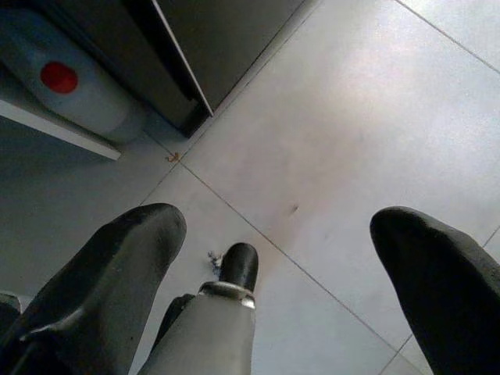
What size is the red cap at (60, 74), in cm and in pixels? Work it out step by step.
Real size: about 4.2 cm
Opposite edges: (51, 90), (67, 65)
Size in pixels = sqrt((67 - 51)^2 + (90 - 65)^2) = 30 px
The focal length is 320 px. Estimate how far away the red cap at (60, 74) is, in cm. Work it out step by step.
Distance from the camera = focal length * real size / size in pixels = 320 * 4.2 / 30 = 44.8 cm
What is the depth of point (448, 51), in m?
0.648
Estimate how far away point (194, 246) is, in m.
0.652
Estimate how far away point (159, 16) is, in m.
0.295
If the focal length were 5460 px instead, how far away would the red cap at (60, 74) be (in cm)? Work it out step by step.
Distance from the camera = focal length * real size / size in pixels = 5460 * 4.2 / 30 = 764.4 cm
